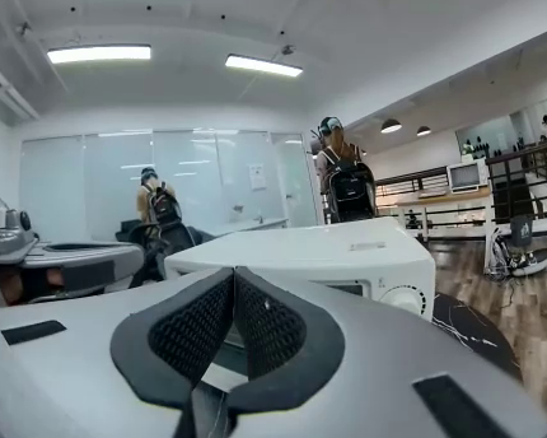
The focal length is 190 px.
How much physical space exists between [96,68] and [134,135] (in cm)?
130.2

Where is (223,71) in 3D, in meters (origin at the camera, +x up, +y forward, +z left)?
(2.598, 2.697, 0.813)

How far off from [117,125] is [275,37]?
306.8 centimetres

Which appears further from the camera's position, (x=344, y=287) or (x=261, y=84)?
(x=261, y=84)

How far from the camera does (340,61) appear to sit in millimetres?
2855

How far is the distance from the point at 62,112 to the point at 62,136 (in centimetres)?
45.1

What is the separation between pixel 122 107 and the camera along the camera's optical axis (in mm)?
2127

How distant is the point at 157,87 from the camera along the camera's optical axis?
2.371 meters

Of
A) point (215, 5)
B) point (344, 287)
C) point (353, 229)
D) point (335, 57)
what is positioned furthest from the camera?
point (335, 57)

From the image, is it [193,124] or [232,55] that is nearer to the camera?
[232,55]

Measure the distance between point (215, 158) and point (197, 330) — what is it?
10.689 feet

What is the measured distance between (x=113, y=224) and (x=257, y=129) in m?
3.015

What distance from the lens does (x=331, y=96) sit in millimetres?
3351

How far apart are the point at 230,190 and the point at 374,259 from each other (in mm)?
3088

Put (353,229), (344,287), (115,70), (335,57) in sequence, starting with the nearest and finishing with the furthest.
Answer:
(344,287), (353,229), (115,70), (335,57)

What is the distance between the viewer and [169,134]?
2595 millimetres

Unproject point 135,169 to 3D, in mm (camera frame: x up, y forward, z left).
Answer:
(662, 2318, 2034)

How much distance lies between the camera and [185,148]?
2740 mm

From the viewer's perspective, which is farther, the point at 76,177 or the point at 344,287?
the point at 76,177

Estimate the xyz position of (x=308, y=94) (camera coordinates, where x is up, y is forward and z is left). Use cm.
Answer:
(266.2, 370.4, -87.3)

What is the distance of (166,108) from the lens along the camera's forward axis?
252.5 centimetres

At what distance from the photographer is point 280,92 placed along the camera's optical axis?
3.455m

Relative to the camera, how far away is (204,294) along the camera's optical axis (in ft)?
0.283
